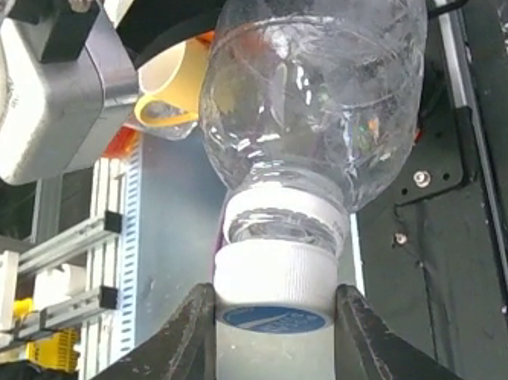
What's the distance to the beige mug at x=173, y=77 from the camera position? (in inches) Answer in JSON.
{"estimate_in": 25.2}

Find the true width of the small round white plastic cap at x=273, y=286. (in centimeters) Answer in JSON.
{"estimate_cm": 2.8}

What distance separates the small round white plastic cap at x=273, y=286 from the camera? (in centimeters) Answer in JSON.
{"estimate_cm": 13.4}

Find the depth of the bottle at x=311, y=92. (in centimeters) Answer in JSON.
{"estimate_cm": 16.7}

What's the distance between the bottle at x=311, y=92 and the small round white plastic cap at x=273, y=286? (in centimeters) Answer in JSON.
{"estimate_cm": 6.1}

